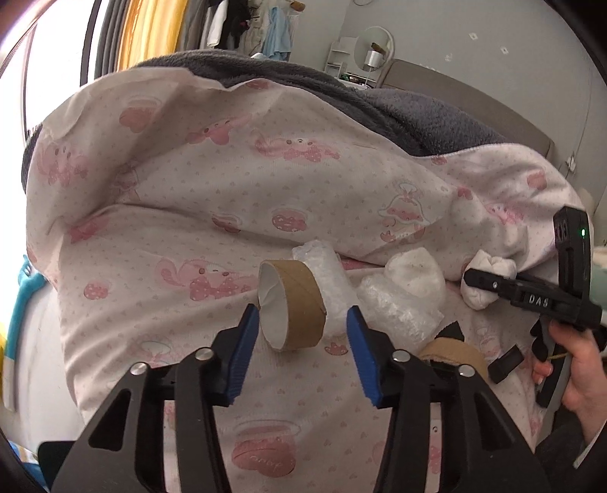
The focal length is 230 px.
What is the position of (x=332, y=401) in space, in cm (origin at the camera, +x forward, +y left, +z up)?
(10.9, -1.7, -8.3)

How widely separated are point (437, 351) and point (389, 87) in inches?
82.69

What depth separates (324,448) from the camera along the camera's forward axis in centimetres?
8.6

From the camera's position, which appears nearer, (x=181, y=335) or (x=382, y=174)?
(x=181, y=335)

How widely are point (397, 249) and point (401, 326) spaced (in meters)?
0.095

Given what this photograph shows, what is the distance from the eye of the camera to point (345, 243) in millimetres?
208

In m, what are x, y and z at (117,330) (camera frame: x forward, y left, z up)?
(0.105, 0.115, -0.049)

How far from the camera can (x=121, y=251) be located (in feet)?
0.504

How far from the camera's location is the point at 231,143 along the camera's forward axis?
0.183 m

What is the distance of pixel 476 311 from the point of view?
19.5cm

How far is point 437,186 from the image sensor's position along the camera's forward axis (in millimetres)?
207

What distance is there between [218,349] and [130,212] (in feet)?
0.605

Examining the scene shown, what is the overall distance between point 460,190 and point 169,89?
310mm

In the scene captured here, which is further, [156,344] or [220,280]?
[220,280]

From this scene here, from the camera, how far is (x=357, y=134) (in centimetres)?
24.4

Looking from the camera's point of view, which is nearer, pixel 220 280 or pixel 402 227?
pixel 220 280

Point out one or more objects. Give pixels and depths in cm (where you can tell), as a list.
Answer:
- grey blanket (417, 110): 26.3 cm
- blue toy (27, 288)
- brown cardboard tape core (292, 303): 11.1 cm
- pink-patterned duvet (171, 235): 18.3 cm
- flattened cardboard ring (452, 353)

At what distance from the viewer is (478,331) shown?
0.570 feet
